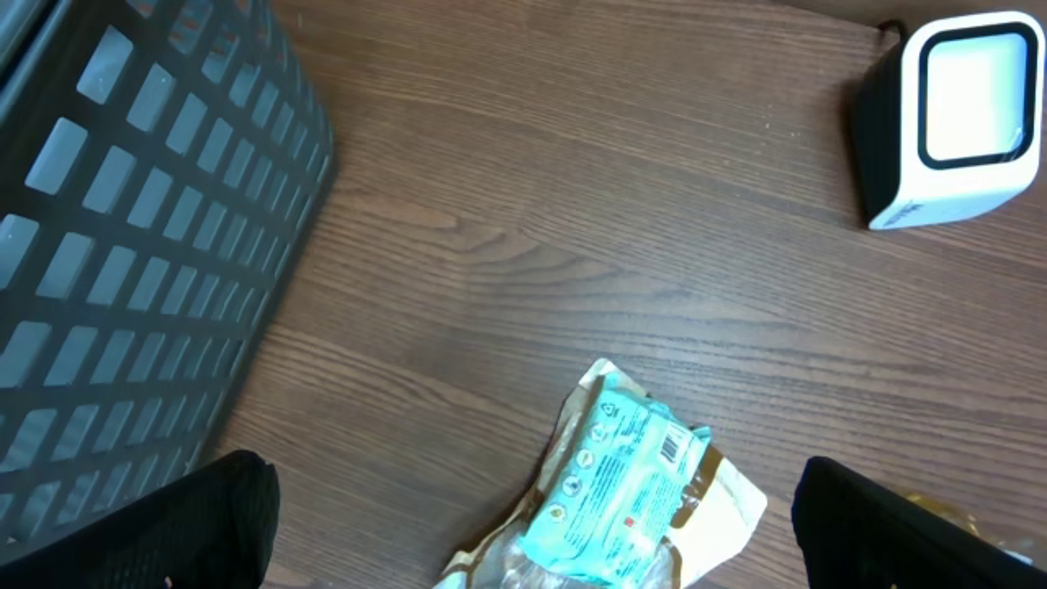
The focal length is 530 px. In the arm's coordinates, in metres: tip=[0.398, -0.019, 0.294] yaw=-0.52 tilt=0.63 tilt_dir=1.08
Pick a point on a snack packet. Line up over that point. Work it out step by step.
Snack packet: pixel (642, 508)
Going straight down, the gripper lands at: (529, 413)
Offset right in the image: about 0.071 m
Offset up in the image: about -0.055 m
Image right, in the arm's axes = (cos(yaw), sin(yaw)) = (cos(-0.52), sin(-0.52)) = (0.868, -0.497)
Image up, in the arm's axes = (-sin(yaw), cos(yaw)) = (0.497, 0.868)
Move = offset right * image right + offset up * image up = 0.071 * (0.868, -0.497) + (-0.055) * (0.497, 0.868) = (0.034, -0.083) m
Target = tip + move = (0.398, -0.019) + (0.034, -0.083) = (0.432, -0.102) m
Length of the move = sqrt(0.034^2 + (-0.083)^2) = 0.090 m
Lined up to begin with (within 0.02 m)? 0.090 >= 0.02, so no
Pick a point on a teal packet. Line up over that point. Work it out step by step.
Teal packet: pixel (594, 534)
Going straight down, the gripper lands at: (529, 413)
Offset right in the image: about 0.041 m
Offset up in the image: about -0.072 m
Image right, in the arm's axes = (cos(yaw), sin(yaw)) = (cos(-0.52), sin(-0.52)) = (0.868, -0.497)
Image up, in the arm's axes = (-sin(yaw), cos(yaw)) = (0.497, 0.868)
Move = offset right * image right + offset up * image up = 0.041 * (0.868, -0.497) + (-0.072) * (0.497, 0.868) = (0.000, -0.083) m
Target = tip + move = (0.398, -0.019) + (0.000, -0.083) = (0.398, -0.102) m
Length of the move = sqrt(0.000^2 + (-0.083)^2) = 0.083 m
Lined up to begin with (within 0.02 m)? 0.083 >= 0.02, so no
